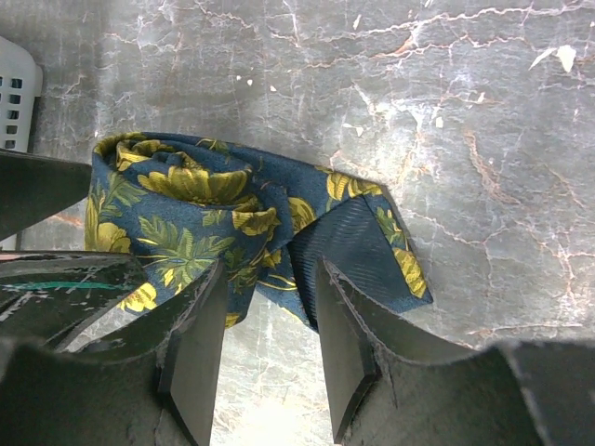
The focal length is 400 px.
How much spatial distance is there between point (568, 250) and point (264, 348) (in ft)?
0.453

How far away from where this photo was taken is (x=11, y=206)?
0.185m

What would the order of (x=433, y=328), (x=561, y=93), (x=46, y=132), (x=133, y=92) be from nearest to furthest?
(x=561, y=93) → (x=433, y=328) → (x=133, y=92) → (x=46, y=132)

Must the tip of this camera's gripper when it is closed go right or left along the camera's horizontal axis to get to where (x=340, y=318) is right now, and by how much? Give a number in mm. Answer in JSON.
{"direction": "right", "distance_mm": 20}

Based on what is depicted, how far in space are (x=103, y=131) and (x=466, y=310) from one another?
0.741 feet

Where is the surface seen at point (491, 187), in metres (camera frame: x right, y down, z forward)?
(0.070, -0.013, 0.149)

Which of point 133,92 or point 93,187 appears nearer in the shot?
point 93,187

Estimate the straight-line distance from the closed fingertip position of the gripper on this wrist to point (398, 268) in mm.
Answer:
53

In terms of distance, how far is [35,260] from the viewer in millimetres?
116

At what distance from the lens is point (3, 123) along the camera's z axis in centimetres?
25.0

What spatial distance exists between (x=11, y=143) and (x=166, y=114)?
13.2 cm

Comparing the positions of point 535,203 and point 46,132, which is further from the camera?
point 46,132

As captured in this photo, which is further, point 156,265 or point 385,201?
point 385,201

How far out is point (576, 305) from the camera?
0.461 ft

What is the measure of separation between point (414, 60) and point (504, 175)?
0.178 feet

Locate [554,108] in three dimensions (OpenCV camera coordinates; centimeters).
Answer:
(8.5, -3.8, 13.7)

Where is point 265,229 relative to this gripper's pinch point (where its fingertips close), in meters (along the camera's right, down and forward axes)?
(-0.002, -0.015, 0.005)

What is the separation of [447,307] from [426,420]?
11.8 centimetres

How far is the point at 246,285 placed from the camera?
160 millimetres

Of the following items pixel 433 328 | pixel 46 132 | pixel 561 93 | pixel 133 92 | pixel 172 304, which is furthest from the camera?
pixel 46 132

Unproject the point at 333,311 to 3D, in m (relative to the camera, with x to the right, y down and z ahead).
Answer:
(0.009, 0.023, 0.104)

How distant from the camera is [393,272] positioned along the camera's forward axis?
166 mm

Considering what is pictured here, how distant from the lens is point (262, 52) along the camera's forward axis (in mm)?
186

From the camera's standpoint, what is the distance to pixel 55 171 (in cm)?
18.9

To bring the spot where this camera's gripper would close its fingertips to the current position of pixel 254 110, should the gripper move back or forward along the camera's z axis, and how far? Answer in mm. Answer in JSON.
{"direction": "forward", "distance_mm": 43}

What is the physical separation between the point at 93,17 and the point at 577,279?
0.282 meters

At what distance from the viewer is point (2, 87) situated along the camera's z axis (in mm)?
240
